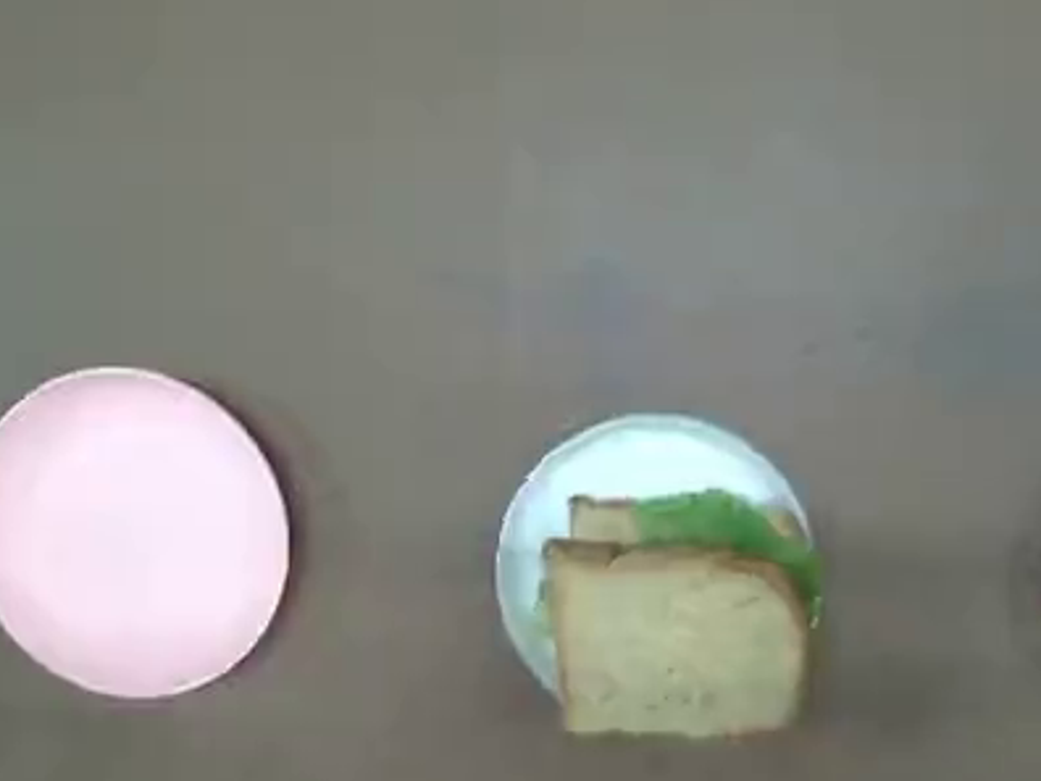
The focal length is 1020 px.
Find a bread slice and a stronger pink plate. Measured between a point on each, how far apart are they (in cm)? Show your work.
Bread slice: pixel (682, 640), depth ≈ 54.1 cm
Stronger pink plate: pixel (127, 514), depth ≈ 62.4 cm
Offset across the image ≈ 34.4 cm
Depth offset = 62.4 - 54.1 = 8.3 cm
Total distance = √(offset across the image² + depth offset²) = √(34.4² + 8.3²) = 35.4 cm
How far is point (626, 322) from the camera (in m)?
0.59
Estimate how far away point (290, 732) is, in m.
0.64
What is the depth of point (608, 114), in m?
0.58
